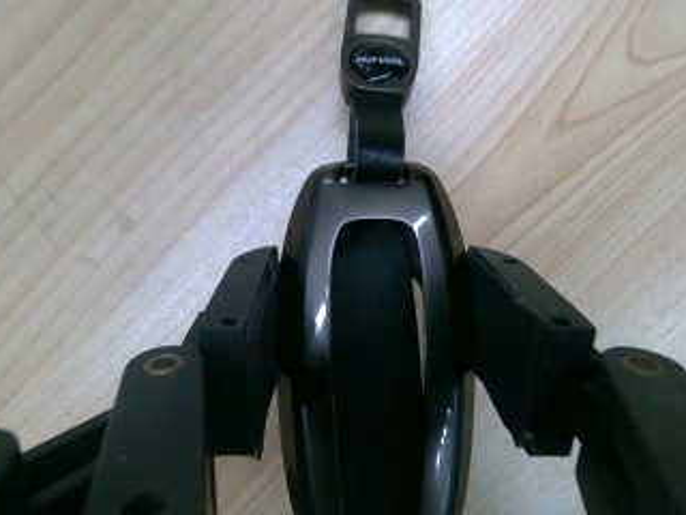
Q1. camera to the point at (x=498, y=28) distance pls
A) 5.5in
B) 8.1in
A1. A

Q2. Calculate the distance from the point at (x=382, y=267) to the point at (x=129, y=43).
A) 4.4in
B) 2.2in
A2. A

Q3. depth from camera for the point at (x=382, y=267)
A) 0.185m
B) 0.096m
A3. B

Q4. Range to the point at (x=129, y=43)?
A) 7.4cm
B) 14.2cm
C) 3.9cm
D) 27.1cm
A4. B

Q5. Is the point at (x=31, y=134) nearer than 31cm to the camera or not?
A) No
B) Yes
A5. B

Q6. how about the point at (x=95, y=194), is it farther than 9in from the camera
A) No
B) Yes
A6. A

